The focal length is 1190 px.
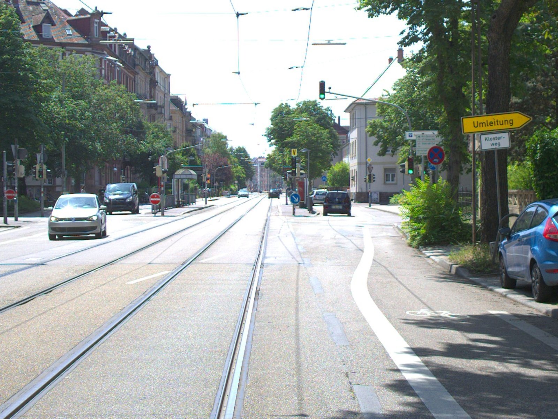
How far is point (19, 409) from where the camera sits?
8.17 m

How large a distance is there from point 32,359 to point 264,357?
2.04 m

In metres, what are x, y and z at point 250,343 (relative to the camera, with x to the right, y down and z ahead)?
(-0.28, 1.29, 11.61)

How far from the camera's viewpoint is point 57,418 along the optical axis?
7.78 m

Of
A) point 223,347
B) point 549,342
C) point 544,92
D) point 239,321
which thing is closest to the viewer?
point 223,347

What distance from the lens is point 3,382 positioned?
30.1 ft

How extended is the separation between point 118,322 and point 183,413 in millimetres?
5323

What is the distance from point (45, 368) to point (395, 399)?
303 centimetres

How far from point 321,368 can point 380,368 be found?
0.50 meters

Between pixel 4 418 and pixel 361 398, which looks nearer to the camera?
pixel 4 418

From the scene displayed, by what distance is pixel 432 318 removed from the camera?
14.3m

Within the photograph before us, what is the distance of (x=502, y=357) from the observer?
11237 millimetres

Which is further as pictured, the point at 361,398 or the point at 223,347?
the point at 223,347

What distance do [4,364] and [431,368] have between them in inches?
143

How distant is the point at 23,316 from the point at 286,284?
18.7 feet

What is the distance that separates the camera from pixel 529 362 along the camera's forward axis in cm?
1101

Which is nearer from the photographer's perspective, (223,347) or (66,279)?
(223,347)

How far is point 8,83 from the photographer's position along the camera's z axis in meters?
77.4

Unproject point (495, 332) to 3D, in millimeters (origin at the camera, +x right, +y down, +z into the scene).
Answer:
(2402, 1358, 13309)

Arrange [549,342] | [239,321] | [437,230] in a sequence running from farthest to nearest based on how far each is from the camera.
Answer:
[437,230]
[239,321]
[549,342]

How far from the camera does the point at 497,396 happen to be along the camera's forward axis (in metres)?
9.02

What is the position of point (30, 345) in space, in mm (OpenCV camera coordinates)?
(-2361, 1287, 11351)

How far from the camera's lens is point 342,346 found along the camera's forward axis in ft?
37.6
